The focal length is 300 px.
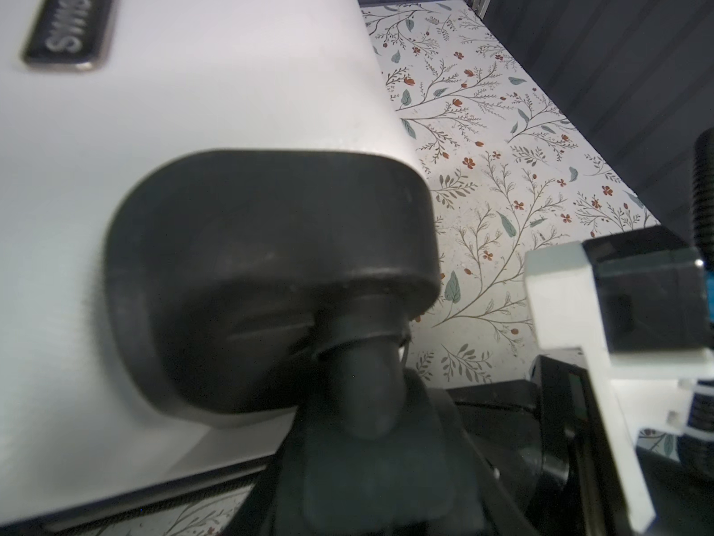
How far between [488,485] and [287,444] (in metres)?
0.05

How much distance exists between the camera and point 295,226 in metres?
0.07

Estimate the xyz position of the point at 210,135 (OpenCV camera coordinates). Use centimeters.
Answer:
(-3.5, -2.9, 7.4)

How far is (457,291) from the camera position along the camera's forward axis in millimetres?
300

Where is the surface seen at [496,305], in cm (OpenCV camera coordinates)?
(14.2, 3.6, 29.8)

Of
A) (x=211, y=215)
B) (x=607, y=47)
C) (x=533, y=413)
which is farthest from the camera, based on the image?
(x=607, y=47)

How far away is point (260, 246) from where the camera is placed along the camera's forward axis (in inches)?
2.51

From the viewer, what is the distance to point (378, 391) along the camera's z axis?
6.8cm

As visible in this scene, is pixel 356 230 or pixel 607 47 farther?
pixel 607 47

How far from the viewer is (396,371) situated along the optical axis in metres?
0.07

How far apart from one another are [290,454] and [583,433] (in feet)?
0.41

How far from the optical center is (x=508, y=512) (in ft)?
0.20

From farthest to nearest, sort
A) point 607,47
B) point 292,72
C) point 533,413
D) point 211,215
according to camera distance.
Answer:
point 607,47 > point 533,413 > point 292,72 > point 211,215

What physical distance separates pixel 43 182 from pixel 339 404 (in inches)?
2.98

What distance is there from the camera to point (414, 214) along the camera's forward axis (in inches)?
2.97

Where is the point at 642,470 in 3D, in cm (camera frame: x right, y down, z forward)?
(11.5, 7.6, 11.3)

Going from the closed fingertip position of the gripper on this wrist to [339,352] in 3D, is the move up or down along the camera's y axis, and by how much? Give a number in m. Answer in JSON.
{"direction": "up", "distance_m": 0.032}

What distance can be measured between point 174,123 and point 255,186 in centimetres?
2.8

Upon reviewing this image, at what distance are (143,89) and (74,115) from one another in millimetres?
16

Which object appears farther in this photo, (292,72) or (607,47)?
(607,47)

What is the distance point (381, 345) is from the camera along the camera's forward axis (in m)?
0.07

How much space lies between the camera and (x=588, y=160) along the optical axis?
407 millimetres

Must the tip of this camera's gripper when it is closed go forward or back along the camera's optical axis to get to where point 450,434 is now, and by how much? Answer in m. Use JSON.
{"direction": "back", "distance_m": 0.025}

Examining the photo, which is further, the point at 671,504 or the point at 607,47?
the point at 607,47

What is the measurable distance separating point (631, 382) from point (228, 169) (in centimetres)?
13.5

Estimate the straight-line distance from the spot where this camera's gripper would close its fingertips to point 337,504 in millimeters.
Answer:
39

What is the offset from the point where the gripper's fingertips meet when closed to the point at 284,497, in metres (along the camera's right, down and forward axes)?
(-0.019, -0.009, -0.034)
